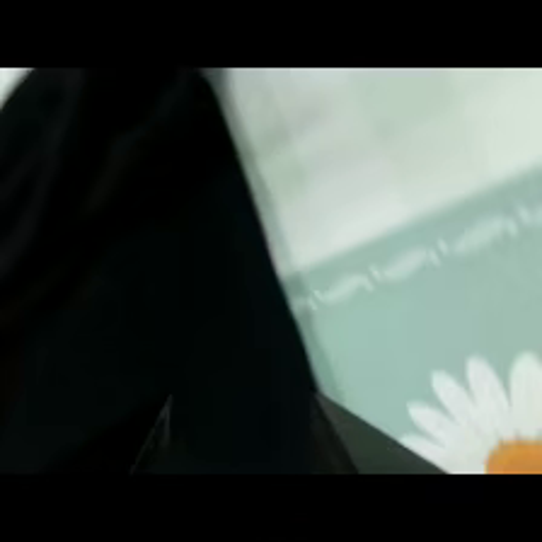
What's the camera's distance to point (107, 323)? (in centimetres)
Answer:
Approximately 33.7 centimetres.
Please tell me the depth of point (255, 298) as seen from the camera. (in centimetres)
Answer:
Approximately 30.2 centimetres.
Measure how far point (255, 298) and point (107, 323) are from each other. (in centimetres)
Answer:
Approximately 9.6 centimetres.
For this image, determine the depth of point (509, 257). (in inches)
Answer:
Approximately 9.4 inches.
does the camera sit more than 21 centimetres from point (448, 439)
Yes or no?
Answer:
Yes.
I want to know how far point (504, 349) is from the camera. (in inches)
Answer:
Approximately 9.8 inches.
